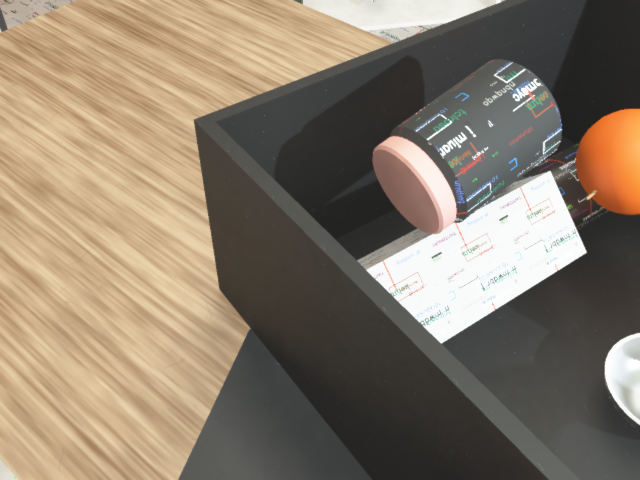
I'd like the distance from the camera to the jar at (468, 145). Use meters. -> 0.452 m
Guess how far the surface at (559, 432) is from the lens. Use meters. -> 0.493 m
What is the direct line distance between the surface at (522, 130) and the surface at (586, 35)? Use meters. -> 0.255 m
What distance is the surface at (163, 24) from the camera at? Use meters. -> 0.900 m
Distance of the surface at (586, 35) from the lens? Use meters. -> 0.657 m
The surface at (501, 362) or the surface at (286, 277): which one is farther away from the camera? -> The surface at (501, 362)
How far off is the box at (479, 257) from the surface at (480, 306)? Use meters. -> 0.034 m
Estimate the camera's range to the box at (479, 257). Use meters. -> 0.502 m
